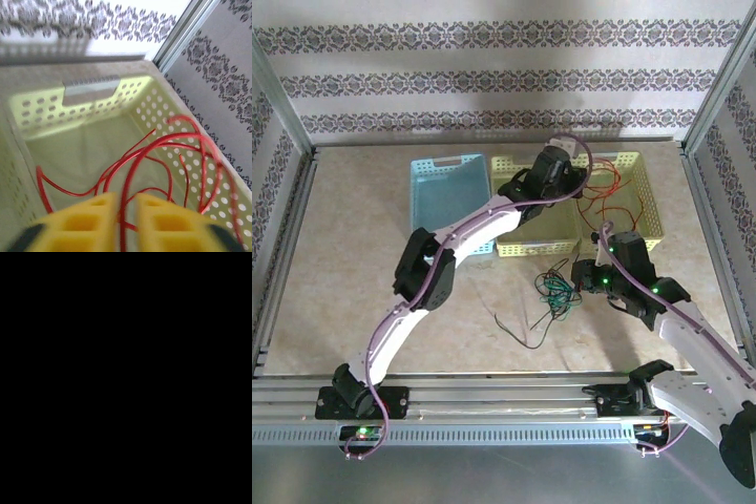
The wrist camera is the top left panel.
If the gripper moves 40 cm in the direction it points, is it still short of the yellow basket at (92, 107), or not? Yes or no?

No

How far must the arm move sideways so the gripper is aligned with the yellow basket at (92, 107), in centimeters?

That's 4.7 cm to the left.

